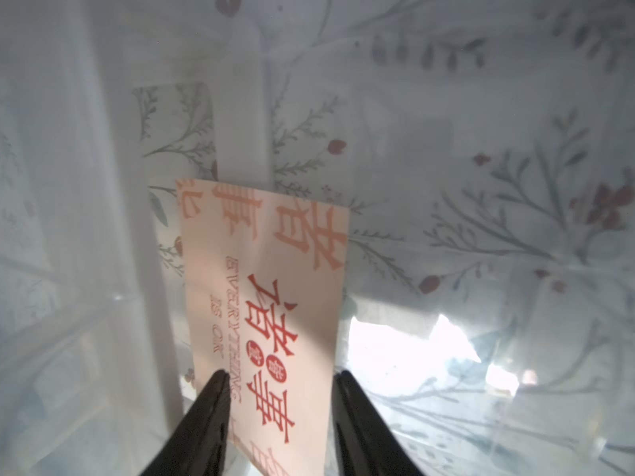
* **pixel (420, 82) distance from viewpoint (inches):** 4
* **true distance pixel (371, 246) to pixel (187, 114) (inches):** 4
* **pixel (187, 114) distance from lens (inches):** 5
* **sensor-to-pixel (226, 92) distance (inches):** 4
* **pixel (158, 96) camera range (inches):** 5
